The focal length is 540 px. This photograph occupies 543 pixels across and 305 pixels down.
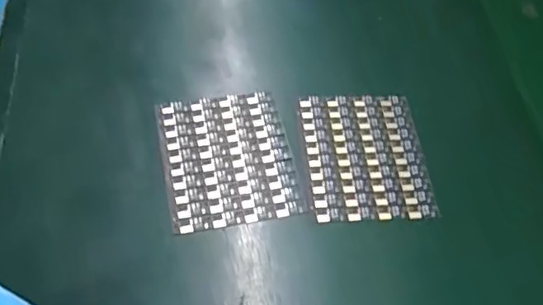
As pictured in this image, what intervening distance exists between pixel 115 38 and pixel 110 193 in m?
0.129

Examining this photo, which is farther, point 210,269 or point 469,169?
point 469,169

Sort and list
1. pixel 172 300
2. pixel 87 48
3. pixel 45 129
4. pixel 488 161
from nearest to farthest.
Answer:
pixel 172 300 < pixel 45 129 < pixel 87 48 < pixel 488 161

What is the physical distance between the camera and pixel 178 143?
1.169 feet

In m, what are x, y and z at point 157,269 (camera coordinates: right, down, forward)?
(-0.066, 0.068, 0.310)

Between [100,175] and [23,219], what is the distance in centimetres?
5.0

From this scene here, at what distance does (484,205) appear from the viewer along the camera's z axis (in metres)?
0.483

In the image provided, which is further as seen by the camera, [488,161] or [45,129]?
[488,161]

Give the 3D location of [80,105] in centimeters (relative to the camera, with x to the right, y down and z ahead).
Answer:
(-12.8, -3.2, 36.2)

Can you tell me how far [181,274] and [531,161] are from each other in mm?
328

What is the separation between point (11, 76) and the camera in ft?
1.226

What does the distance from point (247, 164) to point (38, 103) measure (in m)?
0.145

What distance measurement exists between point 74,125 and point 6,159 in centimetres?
4.6

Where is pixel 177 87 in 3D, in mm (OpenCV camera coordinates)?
(-65, -45, 377)

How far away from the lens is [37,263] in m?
0.301

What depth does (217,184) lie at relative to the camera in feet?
1.126

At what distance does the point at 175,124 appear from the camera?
1.197ft

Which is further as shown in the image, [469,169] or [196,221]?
[469,169]

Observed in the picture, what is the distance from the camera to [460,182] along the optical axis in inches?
18.98

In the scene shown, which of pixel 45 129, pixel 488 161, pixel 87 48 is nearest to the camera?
pixel 45 129

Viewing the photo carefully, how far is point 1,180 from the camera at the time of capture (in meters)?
0.327

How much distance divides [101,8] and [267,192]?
0.199 m

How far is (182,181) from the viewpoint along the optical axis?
1.120ft
